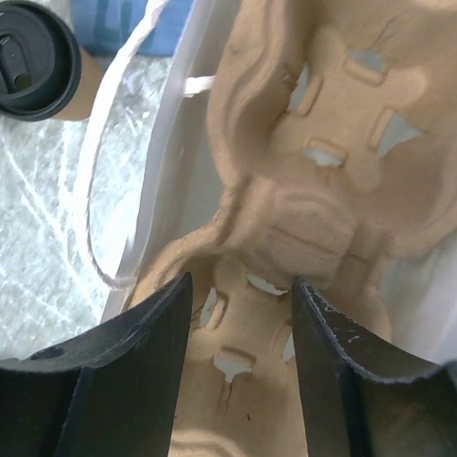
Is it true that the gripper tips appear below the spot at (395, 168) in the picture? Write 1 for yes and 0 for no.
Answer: 1.
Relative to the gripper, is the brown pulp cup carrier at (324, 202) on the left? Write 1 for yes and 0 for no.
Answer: 0
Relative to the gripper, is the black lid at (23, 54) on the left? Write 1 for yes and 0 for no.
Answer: 1
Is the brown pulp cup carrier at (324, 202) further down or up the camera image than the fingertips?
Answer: The brown pulp cup carrier at (324, 202) is further up in the camera image.
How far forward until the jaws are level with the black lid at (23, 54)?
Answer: I'd say 20.5 cm.
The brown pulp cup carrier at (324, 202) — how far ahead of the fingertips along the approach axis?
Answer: Still 2.1 cm.
